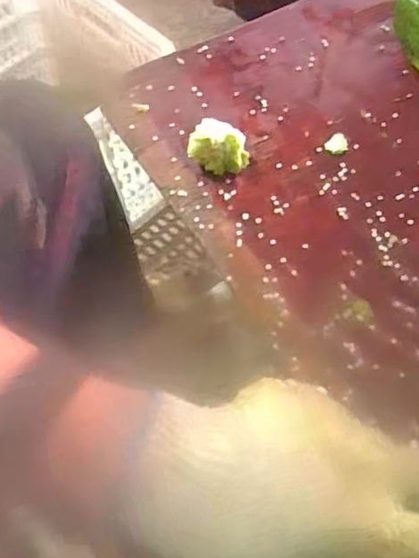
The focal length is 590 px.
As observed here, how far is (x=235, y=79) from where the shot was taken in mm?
580

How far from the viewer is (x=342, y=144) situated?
0.54 meters

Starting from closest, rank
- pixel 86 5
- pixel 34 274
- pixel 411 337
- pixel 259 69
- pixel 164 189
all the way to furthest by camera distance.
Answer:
1. pixel 34 274
2. pixel 411 337
3. pixel 164 189
4. pixel 259 69
5. pixel 86 5

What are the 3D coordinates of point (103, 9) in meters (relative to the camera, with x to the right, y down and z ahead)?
(-0.152, -0.384, 0.809)

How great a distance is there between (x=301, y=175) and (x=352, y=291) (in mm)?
121

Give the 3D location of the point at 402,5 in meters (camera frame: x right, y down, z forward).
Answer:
(0.199, -0.281, 0.558)

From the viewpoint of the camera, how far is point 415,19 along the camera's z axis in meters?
0.55

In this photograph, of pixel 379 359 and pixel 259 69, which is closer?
pixel 379 359

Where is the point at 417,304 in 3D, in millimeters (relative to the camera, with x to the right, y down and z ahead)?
(172, 21, 476)

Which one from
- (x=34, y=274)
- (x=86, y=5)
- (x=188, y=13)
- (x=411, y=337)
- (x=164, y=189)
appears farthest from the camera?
(x=188, y=13)

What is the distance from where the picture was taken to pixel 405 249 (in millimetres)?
496

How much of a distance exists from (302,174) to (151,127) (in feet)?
0.50

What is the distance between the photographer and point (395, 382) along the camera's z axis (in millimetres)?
448

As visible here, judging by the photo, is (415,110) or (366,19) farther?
(366,19)

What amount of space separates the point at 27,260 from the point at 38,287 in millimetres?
22

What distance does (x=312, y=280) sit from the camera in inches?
19.16

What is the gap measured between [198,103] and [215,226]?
14.3cm

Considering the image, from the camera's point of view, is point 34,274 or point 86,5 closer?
point 34,274

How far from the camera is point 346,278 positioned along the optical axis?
48.5cm

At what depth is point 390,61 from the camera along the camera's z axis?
1.954 ft

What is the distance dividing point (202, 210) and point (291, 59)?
210mm

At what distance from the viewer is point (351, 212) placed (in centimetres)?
51.2

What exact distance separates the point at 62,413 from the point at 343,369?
24.2 cm
